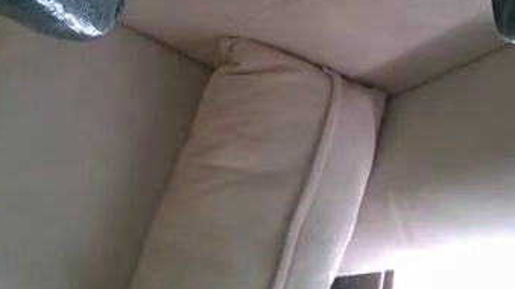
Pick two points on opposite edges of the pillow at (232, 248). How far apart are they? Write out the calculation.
Actual span ≈ 26.1 cm
Edge pixels: (154, 221), (330, 282)
Span in pixels = √((330 − 154)² + (282 − 221)²) = 186 px
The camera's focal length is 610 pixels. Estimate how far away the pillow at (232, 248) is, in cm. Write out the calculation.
Depth = focal length × actual span / span in pixels = 610 × 26.1 / 186 = 85.6 cm
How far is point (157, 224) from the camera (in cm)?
83.1
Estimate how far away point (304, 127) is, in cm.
83.5
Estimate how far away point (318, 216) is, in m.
0.831
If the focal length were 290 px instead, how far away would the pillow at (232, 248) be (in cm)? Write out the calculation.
Depth = focal length × actual span / span in pixels = 290 × 26.1 / 186 = 40.7 cm
